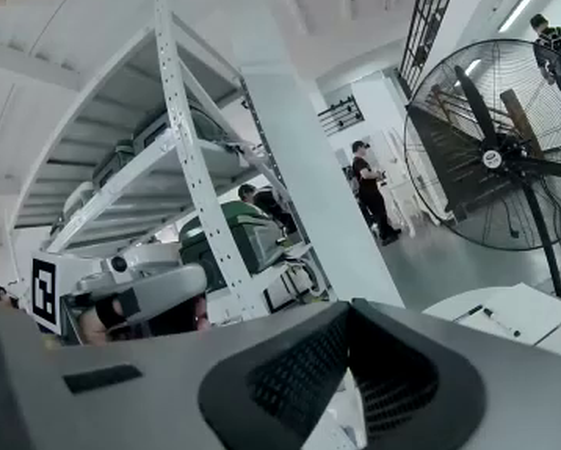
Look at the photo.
At what distance from the camera does the open notebook located at column 514, row 306 appear? Roughly is fine. Tell me briefly.
=> The open notebook located at column 514, row 306 sits about 40 centimeters away.
Need depth of the surface at column 491, row 157 from the camera. Roughly is fine. Tell me briefly.
=> 52 centimeters from the camera.
What is the distance between the camera and the fan located at column 505, row 159? Roughly is fine. Tell me briefly.
=> Looks like 51 centimeters.
Give the range difference of the surface at column 492, row 47 relative to the surface at column 420, row 330. Roughly is fine. Tell me briefly.
=> Roughly 31 centimeters farther from the camera.
how far apart the fan located at column 505, row 159 and the open notebook located at column 514, row 306
Roughly is fine. Tell me briefly.
=> It comes to 47 centimeters.
distance the surface at column 472, row 105 and the surface at column 209, row 253
Roughly is fine. Tell me briefly.
=> Looks like 98 centimeters.
I'd like the distance from the camera to the surface at column 472, row 157. Roughly is fine. Tell me briefly.
=> 62 centimeters.
Compute the norm of the vector from the surface at column 491, row 157 to the surface at column 303, row 113. Roughly is fine. Tell me briefly.
=> The distance is about 74 centimeters.
